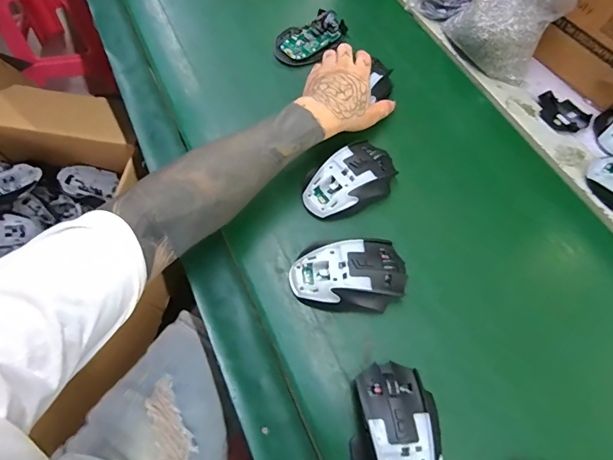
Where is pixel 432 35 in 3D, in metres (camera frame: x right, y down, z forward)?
(0.190, -0.298, 0.614)

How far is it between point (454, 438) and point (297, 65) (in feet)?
2.130

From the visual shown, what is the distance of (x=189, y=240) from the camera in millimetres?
380

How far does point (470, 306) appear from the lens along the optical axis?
2.629ft

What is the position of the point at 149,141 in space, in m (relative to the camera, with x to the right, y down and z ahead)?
(-0.196, -0.111, 0.485)

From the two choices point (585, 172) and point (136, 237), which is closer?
point (136, 237)

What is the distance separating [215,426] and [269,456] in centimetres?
11.8

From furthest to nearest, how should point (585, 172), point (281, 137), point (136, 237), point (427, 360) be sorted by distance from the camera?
point (427, 360)
point (585, 172)
point (281, 137)
point (136, 237)

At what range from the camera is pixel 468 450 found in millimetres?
709

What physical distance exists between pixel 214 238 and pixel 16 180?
0.490 meters

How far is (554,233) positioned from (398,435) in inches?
21.07

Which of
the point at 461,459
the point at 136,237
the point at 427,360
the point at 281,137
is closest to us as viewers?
the point at 136,237

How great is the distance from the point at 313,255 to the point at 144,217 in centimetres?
17.8

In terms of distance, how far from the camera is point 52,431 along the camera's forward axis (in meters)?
0.597

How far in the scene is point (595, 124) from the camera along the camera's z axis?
54.4 centimetres

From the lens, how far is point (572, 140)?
0.536 meters

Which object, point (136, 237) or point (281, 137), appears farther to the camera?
point (281, 137)

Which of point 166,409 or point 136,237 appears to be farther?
point 166,409

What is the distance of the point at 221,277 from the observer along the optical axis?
0.432m

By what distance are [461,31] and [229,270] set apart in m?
0.439

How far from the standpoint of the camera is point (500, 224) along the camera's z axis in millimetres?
784

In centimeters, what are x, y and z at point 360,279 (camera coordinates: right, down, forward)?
(5.1, 4.7, 41.4)

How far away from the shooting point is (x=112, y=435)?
445 millimetres
